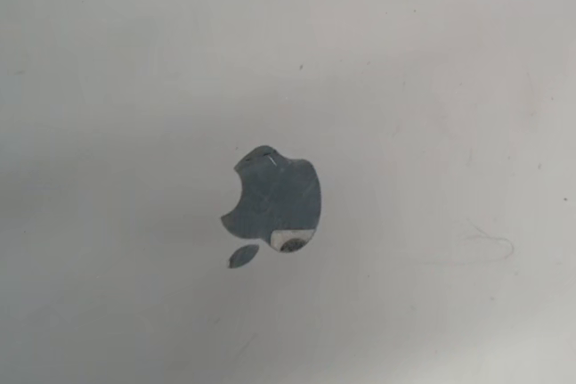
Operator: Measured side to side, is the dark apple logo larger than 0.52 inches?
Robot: yep
